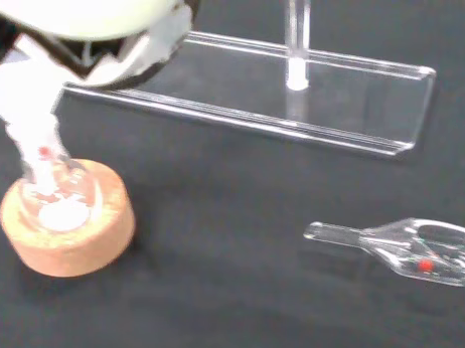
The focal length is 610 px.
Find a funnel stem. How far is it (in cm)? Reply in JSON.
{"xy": [37, 151], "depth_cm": 34.9}
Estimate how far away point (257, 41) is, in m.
0.539
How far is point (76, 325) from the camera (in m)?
0.367
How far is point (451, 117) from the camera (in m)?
0.462
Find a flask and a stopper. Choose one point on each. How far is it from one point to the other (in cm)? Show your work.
Flask: pixel (62, 206), depth ≈ 37.8 cm
Stopper: pixel (422, 252), depth ≈ 37.0 cm
Gap across the image ≈ 22.0 cm
Depth gap = 37.8 − 37.0 = 0.8 cm
Total distance = √(gap across the image² + depth gap²) = √(22.0² + 0.8²) = 22.0 cm
